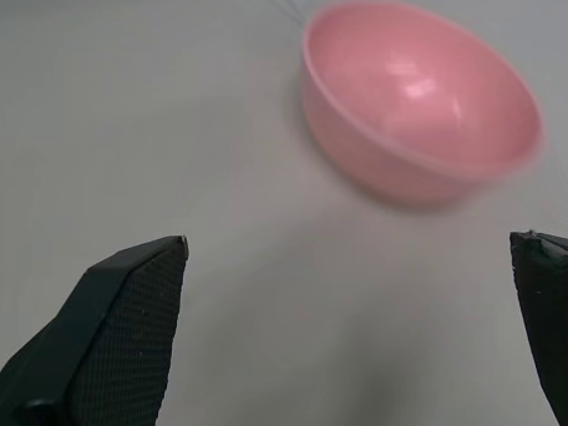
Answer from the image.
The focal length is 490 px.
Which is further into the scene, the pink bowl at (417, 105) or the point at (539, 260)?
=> The pink bowl at (417, 105).
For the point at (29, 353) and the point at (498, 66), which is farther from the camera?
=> The point at (498, 66) is the farther one.
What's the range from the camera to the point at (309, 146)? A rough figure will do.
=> Looks like 11 inches.
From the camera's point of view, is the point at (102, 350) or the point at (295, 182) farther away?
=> Looks like the point at (295, 182).
